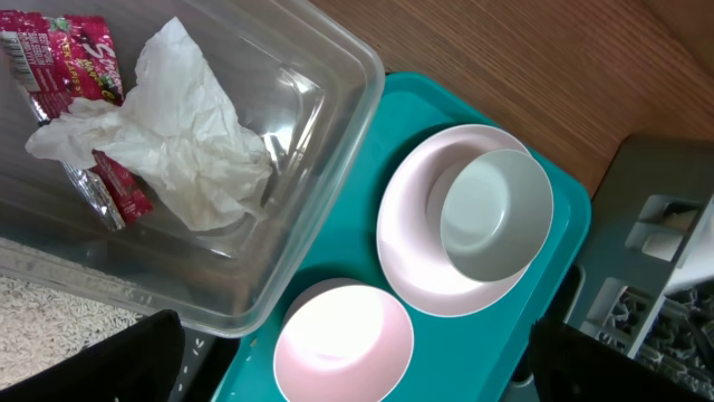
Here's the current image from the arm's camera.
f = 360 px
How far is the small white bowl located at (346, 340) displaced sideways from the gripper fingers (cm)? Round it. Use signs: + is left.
1
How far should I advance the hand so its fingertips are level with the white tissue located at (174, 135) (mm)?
164
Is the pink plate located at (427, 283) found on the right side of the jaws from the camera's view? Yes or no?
Yes.
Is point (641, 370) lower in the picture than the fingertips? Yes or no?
Yes.
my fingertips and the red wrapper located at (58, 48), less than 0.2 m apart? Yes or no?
No.
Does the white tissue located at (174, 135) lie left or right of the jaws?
left
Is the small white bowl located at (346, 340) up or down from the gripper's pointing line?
down
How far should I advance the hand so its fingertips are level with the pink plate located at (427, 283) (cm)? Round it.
22
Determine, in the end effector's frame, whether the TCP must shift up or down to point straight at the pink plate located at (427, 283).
down
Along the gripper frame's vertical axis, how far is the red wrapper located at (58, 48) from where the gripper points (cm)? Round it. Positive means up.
6
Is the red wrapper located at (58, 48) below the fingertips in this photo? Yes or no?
No.
